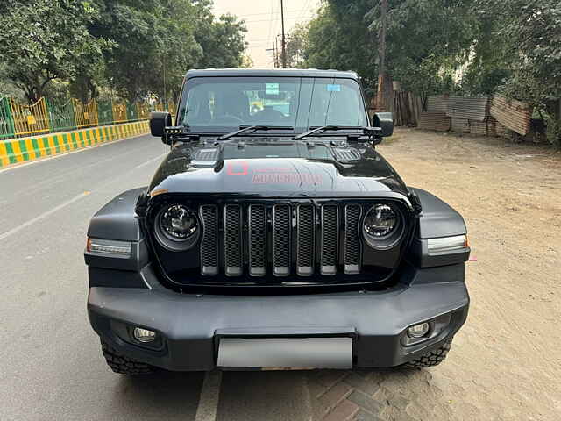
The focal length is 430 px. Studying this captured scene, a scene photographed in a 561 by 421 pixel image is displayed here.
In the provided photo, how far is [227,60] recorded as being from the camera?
42500 millimetres

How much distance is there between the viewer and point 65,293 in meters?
3.91

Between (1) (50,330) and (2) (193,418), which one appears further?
(1) (50,330)

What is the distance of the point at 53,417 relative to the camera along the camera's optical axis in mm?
2410

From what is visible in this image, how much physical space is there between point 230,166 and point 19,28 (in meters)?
13.5

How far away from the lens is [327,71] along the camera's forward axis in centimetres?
397

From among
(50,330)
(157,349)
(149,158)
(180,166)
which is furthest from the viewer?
(149,158)

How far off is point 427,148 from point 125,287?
14.5 metres

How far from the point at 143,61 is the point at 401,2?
13.0m

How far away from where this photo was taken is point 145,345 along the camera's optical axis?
2123 millimetres

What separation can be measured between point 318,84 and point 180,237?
7.03ft

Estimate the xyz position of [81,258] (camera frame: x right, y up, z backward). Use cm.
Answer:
(-219, -52, -471)

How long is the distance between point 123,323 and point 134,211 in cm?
63

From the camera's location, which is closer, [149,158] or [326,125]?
[326,125]

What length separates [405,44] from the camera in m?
20.5

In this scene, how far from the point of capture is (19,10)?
12812mm

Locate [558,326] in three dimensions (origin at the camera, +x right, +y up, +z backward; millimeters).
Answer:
(2162, -902, -3334)

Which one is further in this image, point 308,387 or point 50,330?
point 50,330

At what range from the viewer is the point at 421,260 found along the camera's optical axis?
2266mm

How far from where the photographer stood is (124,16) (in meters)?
17.7

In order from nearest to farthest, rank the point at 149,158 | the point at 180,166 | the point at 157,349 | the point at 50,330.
the point at 157,349 < the point at 180,166 < the point at 50,330 < the point at 149,158

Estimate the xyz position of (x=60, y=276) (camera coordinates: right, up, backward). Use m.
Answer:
(-2.18, -0.66, -4.25)

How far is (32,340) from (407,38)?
20919 mm
